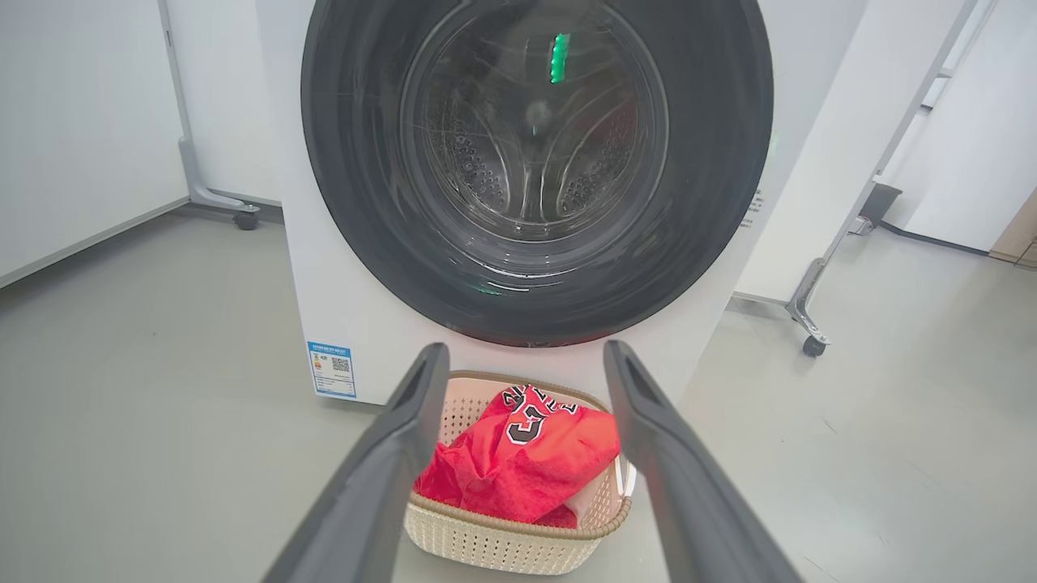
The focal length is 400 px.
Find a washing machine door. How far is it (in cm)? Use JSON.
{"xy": [356, 162], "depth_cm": 44.1}
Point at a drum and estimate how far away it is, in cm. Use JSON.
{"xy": [485, 173], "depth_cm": 50.7}
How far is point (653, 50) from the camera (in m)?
0.388
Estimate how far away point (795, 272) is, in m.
1.130
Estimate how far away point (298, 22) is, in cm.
38.5
